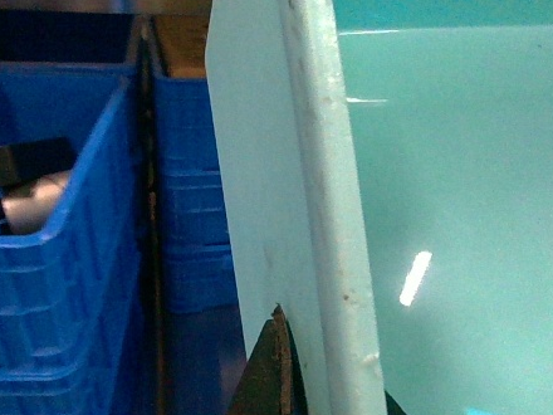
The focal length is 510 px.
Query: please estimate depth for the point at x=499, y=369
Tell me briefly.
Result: From where the picture was taken, the point at x=499, y=369 is about 160 millimeters away.
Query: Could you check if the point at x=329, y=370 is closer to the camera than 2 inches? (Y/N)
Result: N.
